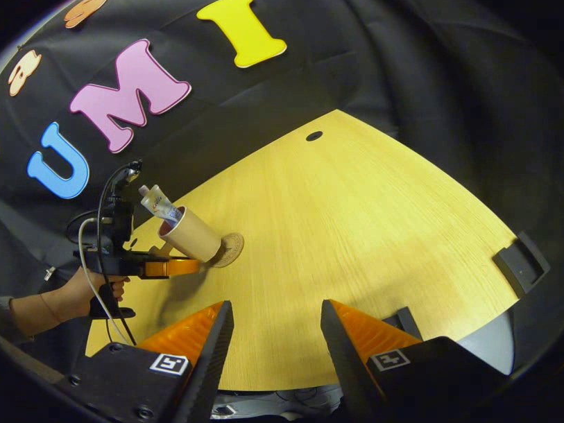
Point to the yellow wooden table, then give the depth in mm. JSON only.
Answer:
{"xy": [368, 229], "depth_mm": 288}

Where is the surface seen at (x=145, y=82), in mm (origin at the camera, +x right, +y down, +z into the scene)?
(-385, -418, 444)

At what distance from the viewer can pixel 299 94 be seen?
600 mm

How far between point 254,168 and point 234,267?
35.3cm

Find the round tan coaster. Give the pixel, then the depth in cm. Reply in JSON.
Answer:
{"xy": [231, 248], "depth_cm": 41.5}

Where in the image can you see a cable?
(81,246)

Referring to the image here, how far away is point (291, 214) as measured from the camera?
402mm

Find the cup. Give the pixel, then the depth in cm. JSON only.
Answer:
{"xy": [191, 233], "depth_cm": 34.2}

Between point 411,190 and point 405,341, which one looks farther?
point 411,190

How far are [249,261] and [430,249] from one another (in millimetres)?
281

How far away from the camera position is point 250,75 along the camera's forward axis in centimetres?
52.3

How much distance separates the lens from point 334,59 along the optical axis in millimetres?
513

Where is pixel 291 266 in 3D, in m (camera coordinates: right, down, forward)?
(0.014, 0.092, 0.317)

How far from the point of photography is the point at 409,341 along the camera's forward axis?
8.0 cm

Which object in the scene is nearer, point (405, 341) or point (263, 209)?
point (405, 341)

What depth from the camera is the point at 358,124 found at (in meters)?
0.515

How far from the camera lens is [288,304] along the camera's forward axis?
26.9 cm

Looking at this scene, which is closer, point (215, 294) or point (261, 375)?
point (261, 375)

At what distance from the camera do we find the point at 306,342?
0.213m

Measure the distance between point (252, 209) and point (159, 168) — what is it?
0.441m

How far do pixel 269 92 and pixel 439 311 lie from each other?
69.0 cm
